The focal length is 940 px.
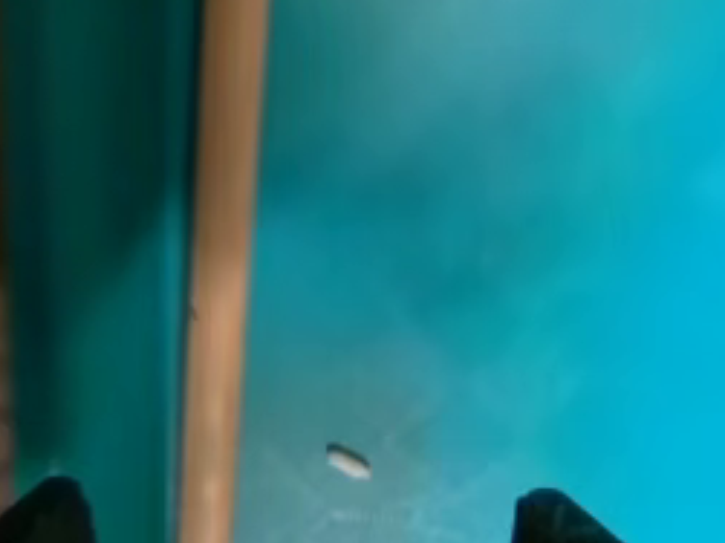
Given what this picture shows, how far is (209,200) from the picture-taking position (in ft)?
0.371

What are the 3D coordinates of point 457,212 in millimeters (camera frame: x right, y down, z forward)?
(12, -8, 119)

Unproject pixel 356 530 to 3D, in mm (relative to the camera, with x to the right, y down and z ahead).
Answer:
(-1, 35, 133)

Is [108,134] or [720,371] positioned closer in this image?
[108,134]

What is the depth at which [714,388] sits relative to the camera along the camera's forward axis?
134 millimetres

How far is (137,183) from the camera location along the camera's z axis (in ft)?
0.367

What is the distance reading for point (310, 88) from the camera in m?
0.111

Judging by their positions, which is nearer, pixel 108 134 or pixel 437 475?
pixel 108 134

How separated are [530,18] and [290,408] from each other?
0.058 meters

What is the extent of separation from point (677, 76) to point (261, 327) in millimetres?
61

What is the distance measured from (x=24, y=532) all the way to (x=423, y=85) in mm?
66

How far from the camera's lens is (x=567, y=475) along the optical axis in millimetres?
135

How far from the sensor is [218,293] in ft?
0.383

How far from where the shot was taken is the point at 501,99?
115 mm

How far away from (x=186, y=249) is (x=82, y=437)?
0.028 metres

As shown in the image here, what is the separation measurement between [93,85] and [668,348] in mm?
83

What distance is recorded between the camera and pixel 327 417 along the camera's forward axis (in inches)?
4.98

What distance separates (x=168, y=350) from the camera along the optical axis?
0.121 metres

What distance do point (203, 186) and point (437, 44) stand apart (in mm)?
33

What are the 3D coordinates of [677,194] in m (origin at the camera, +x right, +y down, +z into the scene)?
(0.040, -0.010, 0.123)
